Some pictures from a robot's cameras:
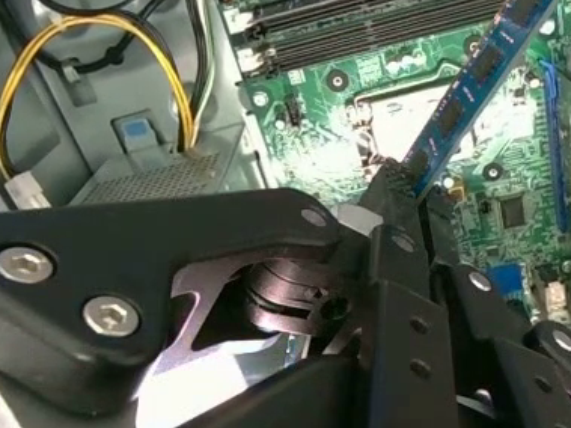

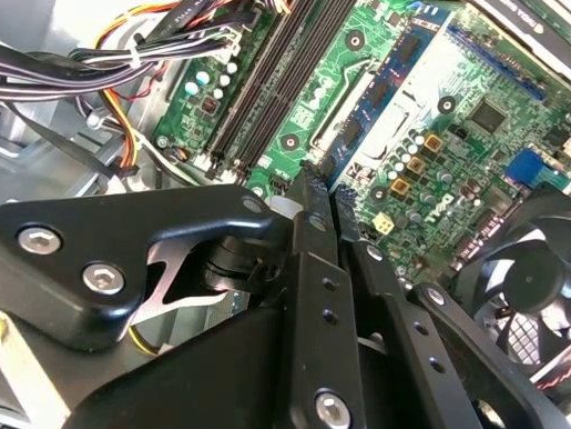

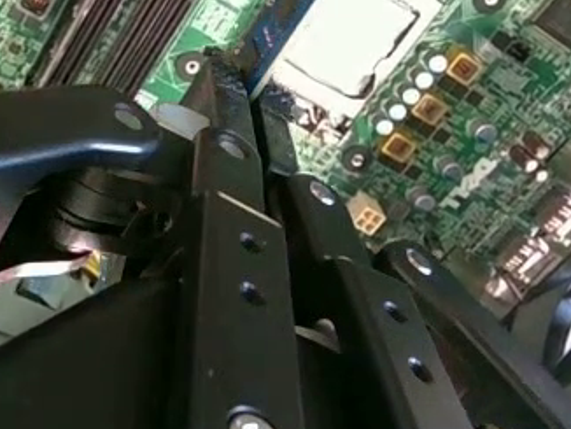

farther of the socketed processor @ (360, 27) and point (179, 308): socketed processor @ (360, 27)
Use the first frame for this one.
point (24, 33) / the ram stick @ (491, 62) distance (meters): 0.273
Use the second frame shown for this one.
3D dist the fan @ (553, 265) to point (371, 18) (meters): 0.172
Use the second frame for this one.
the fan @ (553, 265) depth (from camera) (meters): 0.229
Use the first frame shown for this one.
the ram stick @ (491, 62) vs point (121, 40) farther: point (121, 40)
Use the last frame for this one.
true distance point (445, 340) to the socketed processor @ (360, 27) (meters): 0.147
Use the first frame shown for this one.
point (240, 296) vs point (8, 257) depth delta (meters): 0.036
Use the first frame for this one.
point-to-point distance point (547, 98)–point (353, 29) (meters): 0.112
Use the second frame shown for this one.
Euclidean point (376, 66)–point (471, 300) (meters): 0.157
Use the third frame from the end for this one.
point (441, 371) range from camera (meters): 0.084
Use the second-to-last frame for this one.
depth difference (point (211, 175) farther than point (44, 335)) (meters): 0.230
